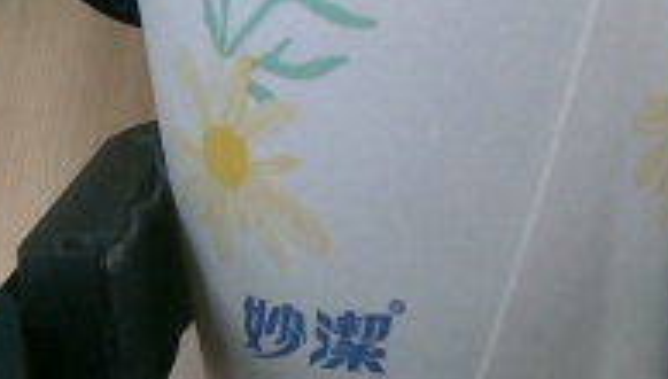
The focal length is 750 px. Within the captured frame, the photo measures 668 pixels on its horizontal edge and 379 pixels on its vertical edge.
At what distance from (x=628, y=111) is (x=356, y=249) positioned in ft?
0.09

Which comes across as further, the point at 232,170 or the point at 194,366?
the point at 194,366

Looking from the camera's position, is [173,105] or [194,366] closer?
[173,105]

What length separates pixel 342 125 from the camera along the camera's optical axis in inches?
2.42

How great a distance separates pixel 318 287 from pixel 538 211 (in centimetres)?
2.1

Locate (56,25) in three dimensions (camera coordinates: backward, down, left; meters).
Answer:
(-0.253, -0.056, 0.095)

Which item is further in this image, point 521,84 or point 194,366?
point 194,366

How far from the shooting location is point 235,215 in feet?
0.23

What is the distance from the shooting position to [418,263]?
2.58 inches

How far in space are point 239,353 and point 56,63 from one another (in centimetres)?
19.4

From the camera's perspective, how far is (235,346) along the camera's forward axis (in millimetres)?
78

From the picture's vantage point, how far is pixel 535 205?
0.208 feet

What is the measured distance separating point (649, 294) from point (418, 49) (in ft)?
0.12

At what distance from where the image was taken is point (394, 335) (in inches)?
2.71

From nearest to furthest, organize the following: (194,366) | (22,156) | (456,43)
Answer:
1. (456,43)
2. (194,366)
3. (22,156)

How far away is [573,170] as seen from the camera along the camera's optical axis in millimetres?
63

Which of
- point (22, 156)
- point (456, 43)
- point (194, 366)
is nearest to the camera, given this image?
point (456, 43)

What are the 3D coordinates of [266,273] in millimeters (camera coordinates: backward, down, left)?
(-71, 8, 6)

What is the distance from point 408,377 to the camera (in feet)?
0.23

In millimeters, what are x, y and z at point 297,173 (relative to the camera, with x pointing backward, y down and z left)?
(-65, -1, 3)

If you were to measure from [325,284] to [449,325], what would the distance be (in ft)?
0.04

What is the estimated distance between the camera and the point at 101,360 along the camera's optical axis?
2.79 inches
